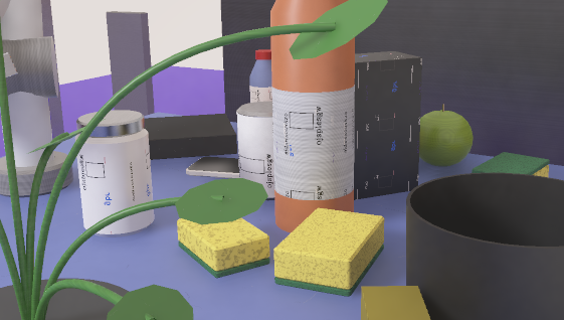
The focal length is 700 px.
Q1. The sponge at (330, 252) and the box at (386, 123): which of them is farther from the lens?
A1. box

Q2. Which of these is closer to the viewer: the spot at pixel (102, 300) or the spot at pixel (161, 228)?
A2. spot at pixel (102, 300)

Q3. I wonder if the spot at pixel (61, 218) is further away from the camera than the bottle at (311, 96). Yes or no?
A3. yes

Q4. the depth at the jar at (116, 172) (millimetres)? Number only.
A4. 730

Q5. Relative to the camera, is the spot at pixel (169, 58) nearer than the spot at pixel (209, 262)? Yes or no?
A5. yes

